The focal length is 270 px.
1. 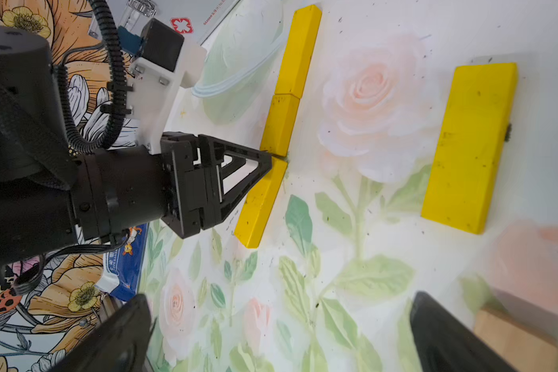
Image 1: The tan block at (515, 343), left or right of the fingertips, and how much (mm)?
111 mm to the right, more or less.
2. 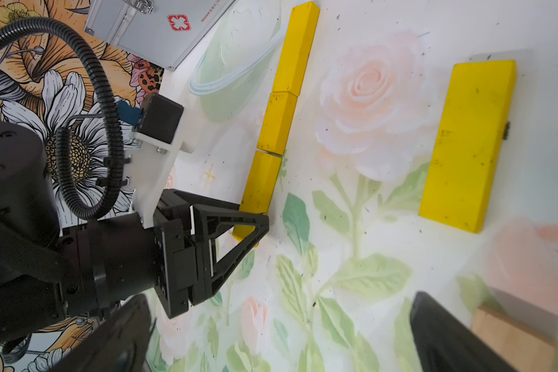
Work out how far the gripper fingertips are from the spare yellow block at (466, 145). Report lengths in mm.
Approximately 136 mm.
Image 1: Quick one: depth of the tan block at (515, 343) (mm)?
Somewhere near 126 mm.
